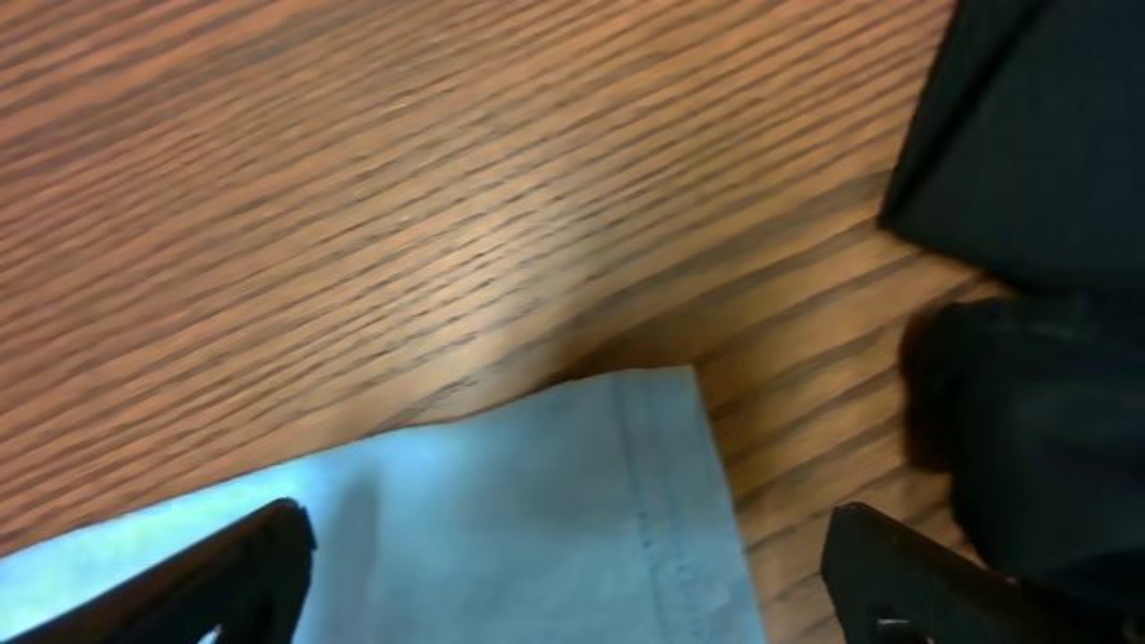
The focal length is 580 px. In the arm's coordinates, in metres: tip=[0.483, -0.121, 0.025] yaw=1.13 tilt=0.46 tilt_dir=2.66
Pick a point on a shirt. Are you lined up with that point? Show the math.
Shirt: pixel (535, 483)
Where the gripper would land: (564, 485)
Error right in the picture: about -0.006 m
Error up in the picture: about 0.001 m
Picture right, in the arm's axes = (cos(yaw), sin(yaw)) = (cos(1.13), sin(1.13)) = (0.427, 0.904)
Picture up, in the arm's axes = (-sin(yaw), cos(yaw)) = (-0.904, 0.427)
Move = error right * picture right + error up * picture up = -0.006 * (0.427, 0.904) + 0.001 * (-0.904, 0.427) = (-0.003, -0.005) m
New position = tip + move = (0.483, -0.121) + (-0.003, -0.005) = (0.480, -0.126) m
Distance to move = sqrt((-0.003)^2 + (-0.005)^2) = 0.006 m
Lined up (within 0.02 m)? 0.006 < 0.02, so yes
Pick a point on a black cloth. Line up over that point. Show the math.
Black cloth: pixel (1036, 269)
Where the gripper would land: (564, 485)
Error right in the picture: about 0.092 m
Error up in the picture: about 0.046 m
Picture right, in the arm's axes = (cos(yaw), sin(yaw)) = (cos(1.13), sin(1.13)) = (0.427, 0.904)
Picture up, in the arm's axes = (-sin(yaw), cos(yaw)) = (-0.904, 0.427)
Move = error right * picture right + error up * picture up = 0.092 * (0.427, 0.904) + 0.046 * (-0.904, 0.427) = (-0.002, 0.103) m
New position = tip + move = (0.483, -0.121) + (-0.002, 0.103) = (0.481, -0.018) m
Distance to move = sqrt((-0.002)^2 + 0.103^2) = 0.103 m
Lined up already (within 0.02 m)? 0.103 >= 0.02, so no
